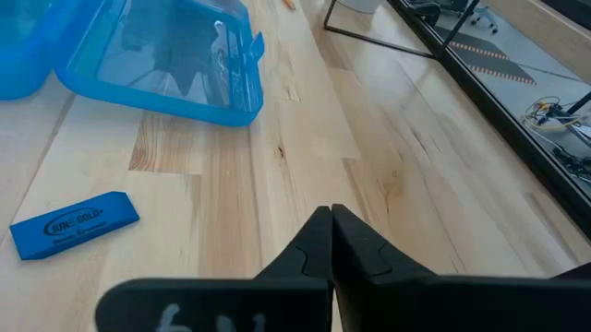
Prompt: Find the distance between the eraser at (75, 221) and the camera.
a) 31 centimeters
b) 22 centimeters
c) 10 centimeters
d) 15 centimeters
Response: d)

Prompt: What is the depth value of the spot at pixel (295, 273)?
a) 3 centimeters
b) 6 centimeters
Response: b)

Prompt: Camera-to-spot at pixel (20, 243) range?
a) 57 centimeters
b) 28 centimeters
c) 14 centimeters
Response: c)

